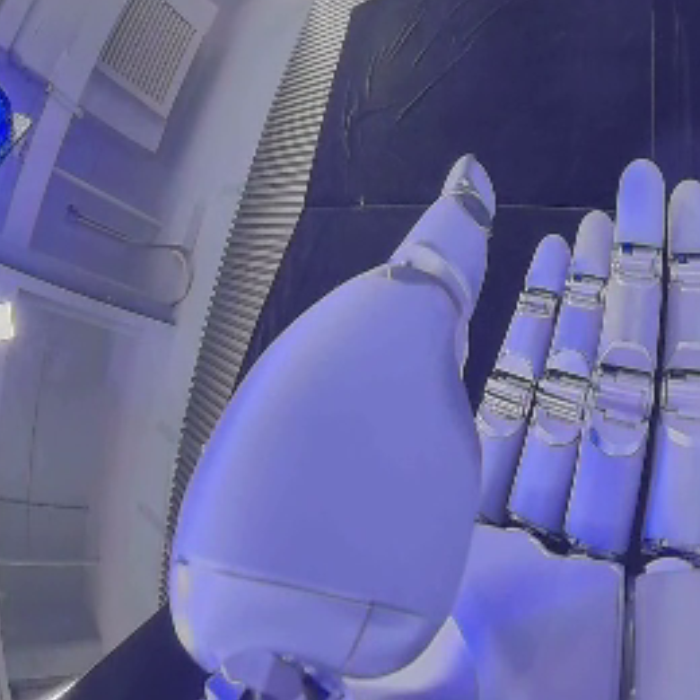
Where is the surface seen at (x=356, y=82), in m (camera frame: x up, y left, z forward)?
(0.740, 0.004, 1.143)

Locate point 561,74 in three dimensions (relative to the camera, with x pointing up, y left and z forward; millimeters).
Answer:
(505, -459, 635)

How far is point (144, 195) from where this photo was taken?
181.4cm

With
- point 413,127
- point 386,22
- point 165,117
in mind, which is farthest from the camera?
point 165,117

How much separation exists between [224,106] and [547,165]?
1.774 meters

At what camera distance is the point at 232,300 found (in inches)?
56.93

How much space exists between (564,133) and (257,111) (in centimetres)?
146.6

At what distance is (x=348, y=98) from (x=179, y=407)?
4.132ft

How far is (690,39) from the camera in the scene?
418mm

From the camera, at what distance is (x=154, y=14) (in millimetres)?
1540

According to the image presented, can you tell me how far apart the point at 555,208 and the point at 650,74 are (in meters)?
0.329

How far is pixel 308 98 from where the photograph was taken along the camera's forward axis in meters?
1.343

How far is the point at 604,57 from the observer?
22.13 inches

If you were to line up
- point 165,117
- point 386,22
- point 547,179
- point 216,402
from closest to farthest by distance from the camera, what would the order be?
point 547,179, point 386,22, point 216,402, point 165,117

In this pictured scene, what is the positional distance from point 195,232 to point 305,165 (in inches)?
33.78

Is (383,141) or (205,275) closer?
(383,141)

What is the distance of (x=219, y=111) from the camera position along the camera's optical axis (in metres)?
1.815

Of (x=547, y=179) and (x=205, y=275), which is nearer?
(x=547, y=179)

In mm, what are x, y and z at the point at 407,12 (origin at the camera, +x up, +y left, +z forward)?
(931, -157, 1040)

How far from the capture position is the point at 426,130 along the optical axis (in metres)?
0.887

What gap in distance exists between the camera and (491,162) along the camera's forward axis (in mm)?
736

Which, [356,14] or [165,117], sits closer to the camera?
[356,14]

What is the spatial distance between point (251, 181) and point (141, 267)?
811 millimetres
